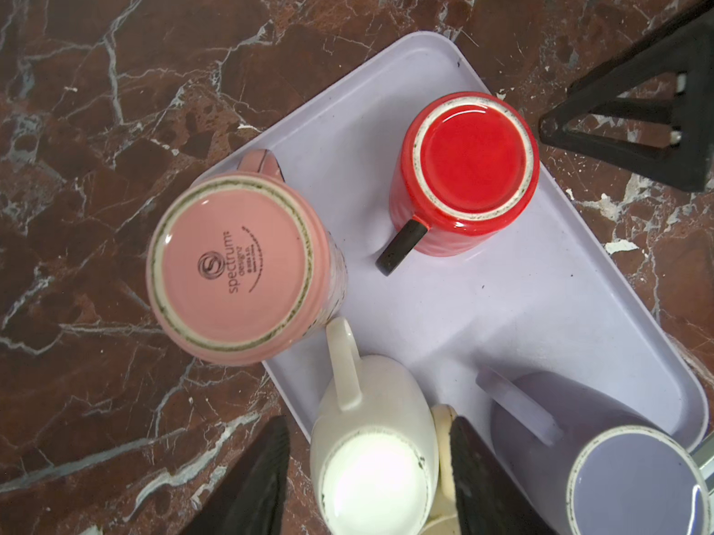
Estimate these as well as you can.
Cropping away the upper part of the picture bit by bit, which of the white mug at column 373, row 433 or the handle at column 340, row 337 is the last to remain?
The white mug.
If the pink mug at column 245, row 261 were moved to the other side of the white mug at column 373, row 433, which way would it travel in the picture, right or left?
Right.
To move the red mug at column 467, row 168 off the picture by the shortest route, should it be slid left or right?
Right.
Of the red mug at column 467, row 168 and the handle, how many sit further left in the photo than the handle: none or one?
None.
Reading the image from its top edge downward, does the white mug at column 373, row 433 come before the handle?
No.
